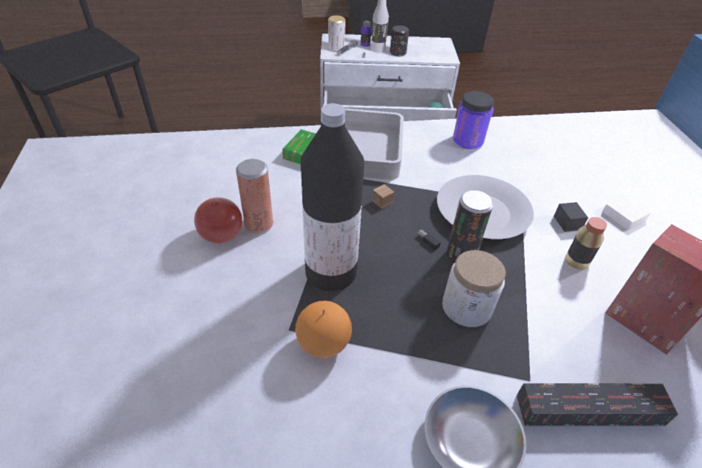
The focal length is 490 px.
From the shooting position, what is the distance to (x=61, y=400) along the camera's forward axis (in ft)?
2.164

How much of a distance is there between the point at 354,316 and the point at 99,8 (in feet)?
12.332

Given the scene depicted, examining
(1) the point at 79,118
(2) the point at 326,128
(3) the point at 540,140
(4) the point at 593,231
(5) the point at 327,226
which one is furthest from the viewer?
(1) the point at 79,118

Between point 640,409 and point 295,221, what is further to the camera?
point 295,221

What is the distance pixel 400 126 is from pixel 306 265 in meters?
0.445

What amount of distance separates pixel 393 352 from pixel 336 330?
4.30 inches

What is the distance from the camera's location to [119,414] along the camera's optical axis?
0.648 metres

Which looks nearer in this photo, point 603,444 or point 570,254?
point 603,444

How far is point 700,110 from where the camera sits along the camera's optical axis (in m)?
1.137

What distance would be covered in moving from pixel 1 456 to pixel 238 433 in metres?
0.289

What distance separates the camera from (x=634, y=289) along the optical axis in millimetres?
735

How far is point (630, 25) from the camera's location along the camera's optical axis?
12.134 ft

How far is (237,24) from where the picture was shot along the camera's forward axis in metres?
3.438

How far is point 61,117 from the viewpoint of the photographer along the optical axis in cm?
253.7

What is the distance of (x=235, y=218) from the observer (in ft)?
2.758

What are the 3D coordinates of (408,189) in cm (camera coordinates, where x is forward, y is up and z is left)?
(99.7, 9.0, -11.7)

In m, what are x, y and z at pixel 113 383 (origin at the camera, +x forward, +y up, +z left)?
(0.679, -0.207, 0.329)
